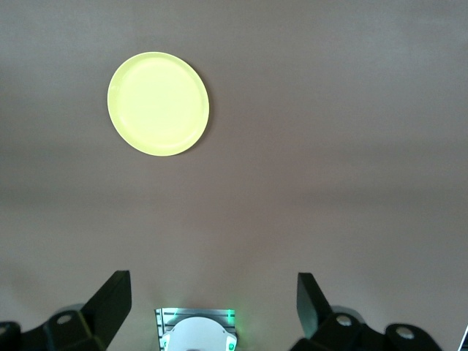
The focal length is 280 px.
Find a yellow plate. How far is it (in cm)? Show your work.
Location: (158, 105)
Endpoints: (158, 53), (158, 155)
Size in pixels = 155 − 53 = 102 px
Actual size ≈ 18.5 cm
Distance = focal length × actual size ÷ size in pixels = 280 × 18.5 ÷ 102 = 50.8 cm
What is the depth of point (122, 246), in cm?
63.6
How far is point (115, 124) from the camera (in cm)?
52.9
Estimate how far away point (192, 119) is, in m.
0.534
